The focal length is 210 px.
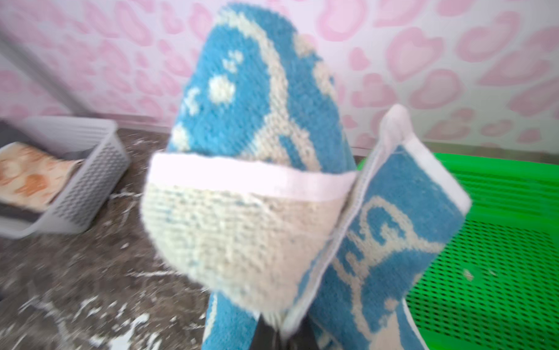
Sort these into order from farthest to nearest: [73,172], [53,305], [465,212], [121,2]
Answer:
[73,172] → [53,305] → [121,2] → [465,212]

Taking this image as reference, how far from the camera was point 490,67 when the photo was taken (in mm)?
289

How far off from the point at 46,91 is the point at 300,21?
759mm

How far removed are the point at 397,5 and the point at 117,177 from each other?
0.648 meters

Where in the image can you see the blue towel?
(244,216)

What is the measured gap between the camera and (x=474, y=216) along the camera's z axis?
1.122 feet

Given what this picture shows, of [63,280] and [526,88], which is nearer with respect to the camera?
[526,88]

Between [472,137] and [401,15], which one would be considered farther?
[472,137]

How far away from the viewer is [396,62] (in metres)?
0.320

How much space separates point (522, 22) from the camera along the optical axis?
24.6 centimetres

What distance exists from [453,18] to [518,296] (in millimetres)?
364

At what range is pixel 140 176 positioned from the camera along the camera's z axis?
1.740ft

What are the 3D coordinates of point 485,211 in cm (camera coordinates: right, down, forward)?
(33.4, 5.6, 33.1)

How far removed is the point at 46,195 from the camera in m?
0.486

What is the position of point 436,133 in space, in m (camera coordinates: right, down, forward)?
(0.304, -0.074, 0.396)

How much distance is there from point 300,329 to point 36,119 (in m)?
0.834

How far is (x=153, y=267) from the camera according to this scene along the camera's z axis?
40.3 cm

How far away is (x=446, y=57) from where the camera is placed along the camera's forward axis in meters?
0.296
